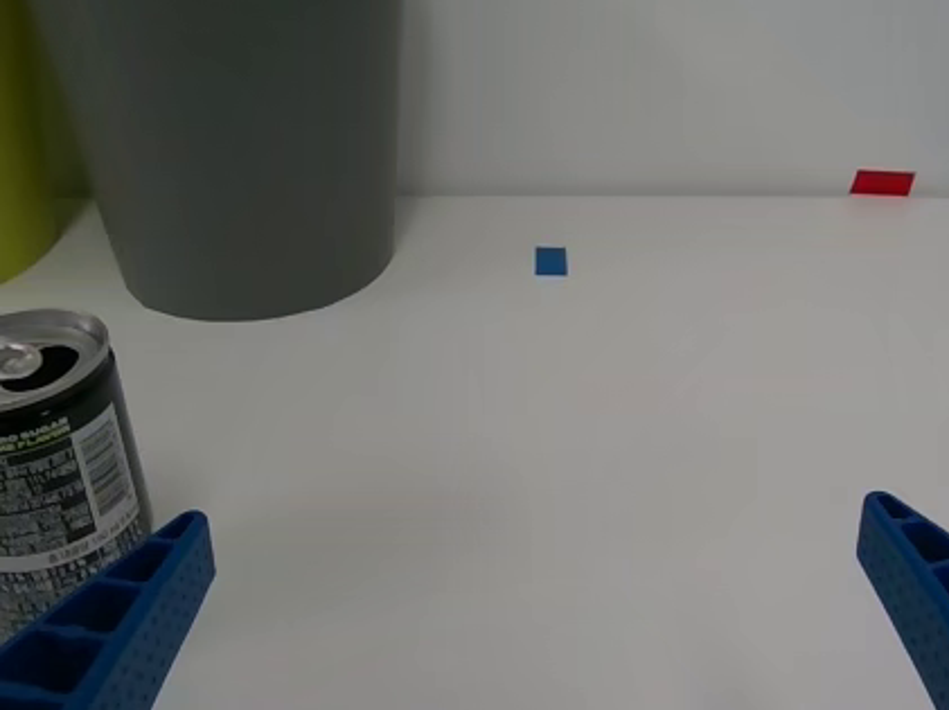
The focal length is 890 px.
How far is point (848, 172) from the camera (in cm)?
64.0
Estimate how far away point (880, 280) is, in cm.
53.0
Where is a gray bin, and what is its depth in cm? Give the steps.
Position in the image: (226, 68)
Edge pixels: (61, 79), (395, 86)
Size in pixels = √((395 - 61)² + (86 - 79)²) = 334 px
Real size ≈ 16.0 cm
Distance from the camera = focal length · real size / size in pixels = 890 · 16.0 / 334 = 42.6 cm
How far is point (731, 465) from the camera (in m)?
0.374
